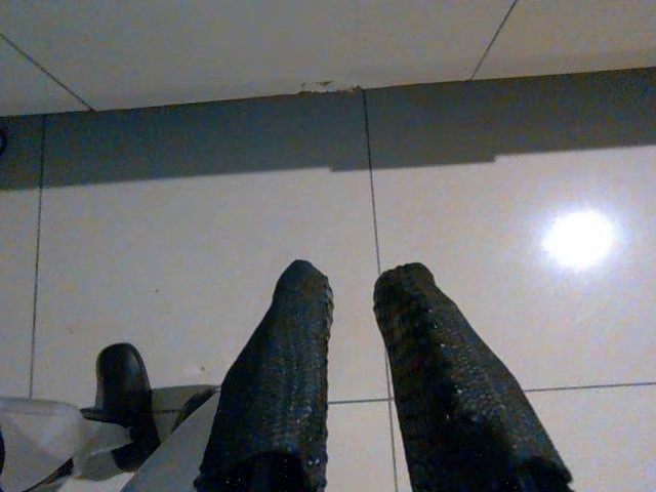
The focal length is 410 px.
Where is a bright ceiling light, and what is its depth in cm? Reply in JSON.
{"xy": [579, 239], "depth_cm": 66.7}
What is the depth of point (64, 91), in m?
0.597
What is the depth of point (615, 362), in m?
0.636
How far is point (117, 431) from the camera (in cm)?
56.6
